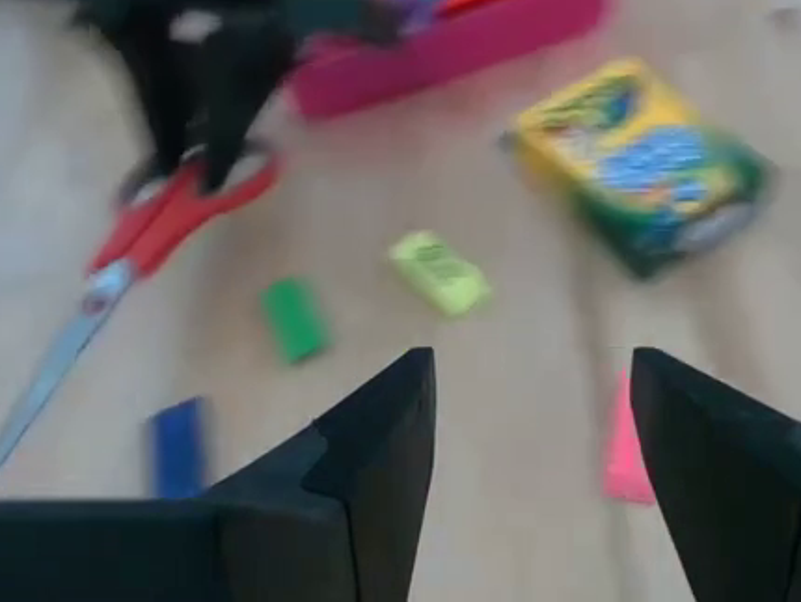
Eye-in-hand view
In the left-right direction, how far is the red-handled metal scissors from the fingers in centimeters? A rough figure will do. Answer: 15 cm left
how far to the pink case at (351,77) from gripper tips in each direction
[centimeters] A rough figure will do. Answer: 9 cm left / 4 cm up / 26 cm forward
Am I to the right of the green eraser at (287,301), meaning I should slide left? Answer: yes
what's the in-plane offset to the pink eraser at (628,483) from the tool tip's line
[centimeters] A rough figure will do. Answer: 4 cm right / 9 cm down
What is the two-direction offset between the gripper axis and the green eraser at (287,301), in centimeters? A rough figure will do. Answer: 10 cm left / 5 cm down
